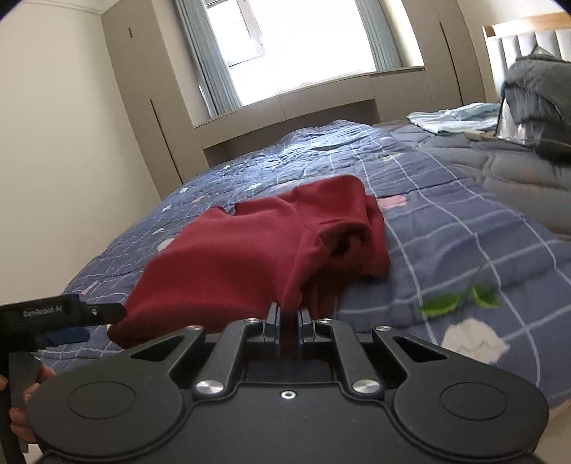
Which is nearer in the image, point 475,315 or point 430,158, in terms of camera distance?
point 475,315

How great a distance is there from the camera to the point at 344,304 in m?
0.198

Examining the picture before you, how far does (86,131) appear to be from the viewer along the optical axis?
1.330m

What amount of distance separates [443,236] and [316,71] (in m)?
2.439

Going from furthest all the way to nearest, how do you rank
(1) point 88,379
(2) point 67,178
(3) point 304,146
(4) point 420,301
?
1. (2) point 67,178
2. (3) point 304,146
3. (4) point 420,301
4. (1) point 88,379

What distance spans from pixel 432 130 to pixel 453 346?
92.3 centimetres

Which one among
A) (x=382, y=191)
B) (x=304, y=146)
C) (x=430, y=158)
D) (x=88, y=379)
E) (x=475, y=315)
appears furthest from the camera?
(x=304, y=146)

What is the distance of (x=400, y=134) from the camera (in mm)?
905

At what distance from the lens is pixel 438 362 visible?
0.061 metres

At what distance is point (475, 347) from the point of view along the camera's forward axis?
0.131m

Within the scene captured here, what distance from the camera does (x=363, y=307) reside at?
0.625 feet

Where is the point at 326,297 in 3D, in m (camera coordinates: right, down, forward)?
(0.028, 0.039, 0.197)

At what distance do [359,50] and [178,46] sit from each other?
5.329 ft

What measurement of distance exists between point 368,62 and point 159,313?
8.565 ft

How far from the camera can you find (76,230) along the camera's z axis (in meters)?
1.214

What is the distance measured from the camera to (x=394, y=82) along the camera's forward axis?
157.3cm

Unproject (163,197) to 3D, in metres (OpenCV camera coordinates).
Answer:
(-1.078, -0.424, 2.110)

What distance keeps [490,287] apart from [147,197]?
2255 millimetres

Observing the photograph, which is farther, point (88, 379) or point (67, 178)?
point (67, 178)

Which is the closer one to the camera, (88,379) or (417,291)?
(88,379)

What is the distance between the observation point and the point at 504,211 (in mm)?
215

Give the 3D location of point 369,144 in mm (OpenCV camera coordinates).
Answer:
(230, -290, 696)

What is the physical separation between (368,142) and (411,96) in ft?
4.498
